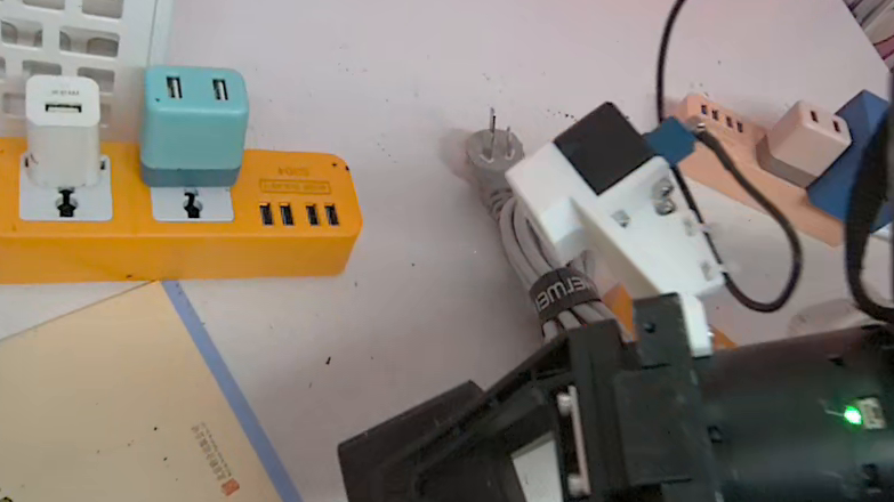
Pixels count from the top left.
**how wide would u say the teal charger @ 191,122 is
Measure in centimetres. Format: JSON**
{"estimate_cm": 4.1}

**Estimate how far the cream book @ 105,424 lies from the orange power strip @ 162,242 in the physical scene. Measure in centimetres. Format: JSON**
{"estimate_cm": 7.2}

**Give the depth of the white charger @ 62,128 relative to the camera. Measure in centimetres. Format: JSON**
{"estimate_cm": 29.4}

